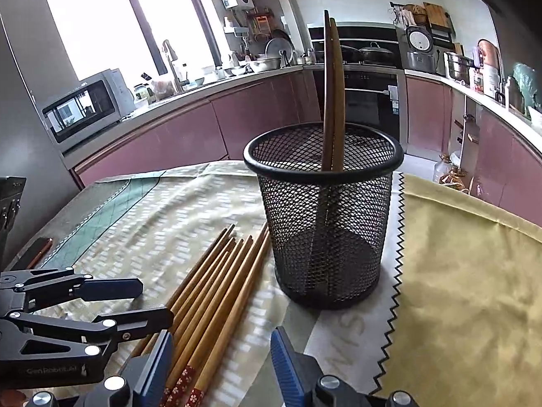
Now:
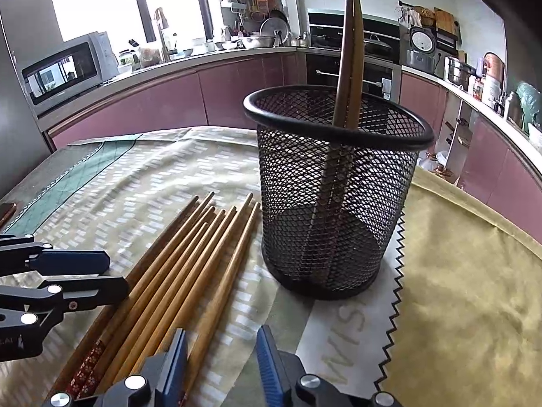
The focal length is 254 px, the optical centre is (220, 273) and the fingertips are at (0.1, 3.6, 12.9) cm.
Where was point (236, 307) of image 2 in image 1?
[252, 320]
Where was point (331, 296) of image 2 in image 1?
[335, 307]
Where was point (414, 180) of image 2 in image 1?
[412, 191]
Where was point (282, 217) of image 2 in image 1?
[287, 244]
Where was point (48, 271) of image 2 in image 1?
[89, 298]
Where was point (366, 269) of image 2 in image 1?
[363, 281]
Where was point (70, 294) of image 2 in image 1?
[123, 326]
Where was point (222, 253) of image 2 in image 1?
[242, 277]
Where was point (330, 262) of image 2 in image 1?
[327, 277]
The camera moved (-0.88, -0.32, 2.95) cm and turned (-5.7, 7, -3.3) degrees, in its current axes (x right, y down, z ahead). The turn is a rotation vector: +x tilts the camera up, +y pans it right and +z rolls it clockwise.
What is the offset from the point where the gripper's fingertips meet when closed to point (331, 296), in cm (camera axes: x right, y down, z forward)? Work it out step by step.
Match in image 1: (335, 307)
Lens distortion: small
Without the rotation = (335, 307) rotated by (5.7, -7, 3.3) degrees = (297, 286)
Disparity in x = 297 - 331 = -34 px
Pixels from centre = 297 - 220 = 77 px
Depth = (focal length × move right - pixels from centre × move ahead) / disparity = (254 × (-0.88) - 77 × 2.95) / (-34) = (-223.52 - 227.15) / (-34) = -450.67 / (-34) = 13.3 cm
Right of the camera ≈ 6.3 cm
Down from the camera ≈ 1.3 cm
Offset = (right, down, depth) - fingertips = (6.3, 1.3, 13.3) - (0.1, 3.6, 12.9) = (6.2, -2.3, 0.4) cm
Would closing now pinch that exact spot? no
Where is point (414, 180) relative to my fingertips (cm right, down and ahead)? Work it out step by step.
Match in image 1: (412, 191)
Lens distortion: large, but it mostly cancels out here
Without the rotation = (412, 191) rotated by (5.7, -7, 3.3) degrees = (377, 180)
Disparity in x = 377 - 414 = -37 px
Pixels from centre = 377 - 220 = 157 px
Depth = (focal length × move right - pixels from centre × move ahead) / disparity = (254 × (-0.88) - 157 × 2.95) / (-37) = (-223.52 - 463.15) / (-37) = -686.67 / (-37) = 18.6 cm
Right of the camera ≈ 19.5 cm
Down from the camera ≈ -9.4 cm
Offset = (right, down, depth) - fingertips = (19.5, -9.4, 18.6) - (0.1, 3.6, 12.9) = (19.4, -13.0, 5.7) cm
Would closing now pinch that exact spot? no
